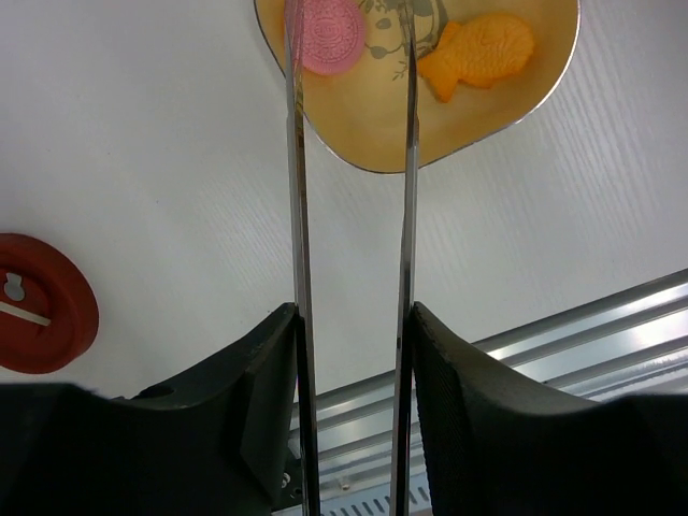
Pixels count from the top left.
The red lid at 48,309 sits 0.317 m from the camera.
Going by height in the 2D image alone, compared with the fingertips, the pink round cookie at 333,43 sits higher.
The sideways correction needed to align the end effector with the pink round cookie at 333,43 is 0.011 m left.
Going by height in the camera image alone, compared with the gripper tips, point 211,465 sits lower.
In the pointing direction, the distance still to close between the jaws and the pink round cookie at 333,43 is 0.157 m.
